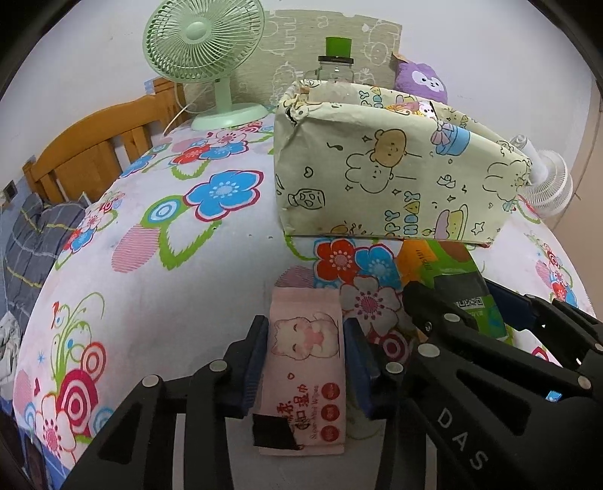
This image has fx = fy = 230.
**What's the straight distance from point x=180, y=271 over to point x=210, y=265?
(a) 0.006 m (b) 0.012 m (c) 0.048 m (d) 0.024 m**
d

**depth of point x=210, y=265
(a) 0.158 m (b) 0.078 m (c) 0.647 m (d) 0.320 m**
a

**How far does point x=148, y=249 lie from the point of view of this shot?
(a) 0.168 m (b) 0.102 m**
a

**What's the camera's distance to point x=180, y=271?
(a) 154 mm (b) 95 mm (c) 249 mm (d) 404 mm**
a

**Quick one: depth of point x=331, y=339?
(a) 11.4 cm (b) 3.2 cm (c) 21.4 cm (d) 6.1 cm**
a

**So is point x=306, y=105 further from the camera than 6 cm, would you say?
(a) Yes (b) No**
a

